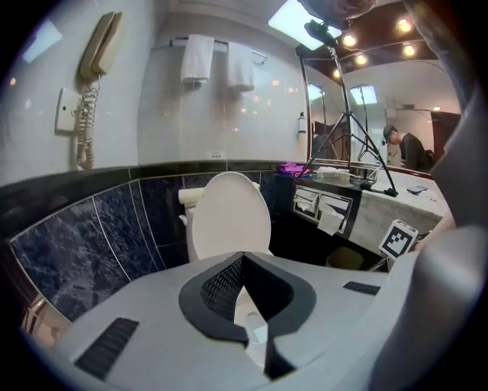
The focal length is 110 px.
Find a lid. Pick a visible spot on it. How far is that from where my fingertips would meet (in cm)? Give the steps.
Where the fingertips would meet: at (249, 247), depth ≈ 11.0 cm
Lid: at (228, 214), depth ≈ 46.9 cm
Forward = object depth − fingertip depth = 46.9 − 11.0 = 35.9 cm
Right of the fingertips ≈ -6.4 cm
Down from the fingertips ≈ 3.0 cm
Distance = √(forward² + right² + down²) = √(35.9² + (-6.4)² + 3.0²) = 36.6 cm
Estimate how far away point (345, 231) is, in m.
0.396
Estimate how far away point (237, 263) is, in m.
0.093
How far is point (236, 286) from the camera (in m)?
0.091
